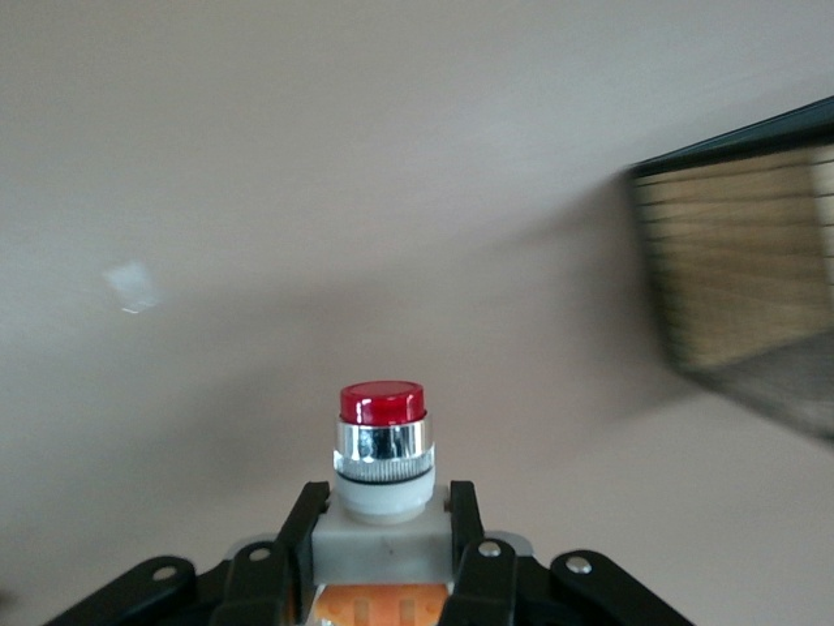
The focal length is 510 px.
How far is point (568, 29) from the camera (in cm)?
33.1
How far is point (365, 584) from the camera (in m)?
0.143
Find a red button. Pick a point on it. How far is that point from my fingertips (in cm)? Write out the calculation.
Where the fingertips would meet: at (389, 509), depth ≈ 16.4 cm
Red button: at (374, 403), depth ≈ 15.4 cm
Ahead = object depth - fingertip depth = 15.4 - 16.4 = -1.0 cm
Right of the fingertips ≈ -0.4 cm
Down from the fingertips ≈ -3.6 cm
Distance = sqrt(ahead^2 + right^2 + down^2) = sqrt((-1.0)^2 + (-0.4)^2 + (-3.6)^2) = 3.8 cm
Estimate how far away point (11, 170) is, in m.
0.318
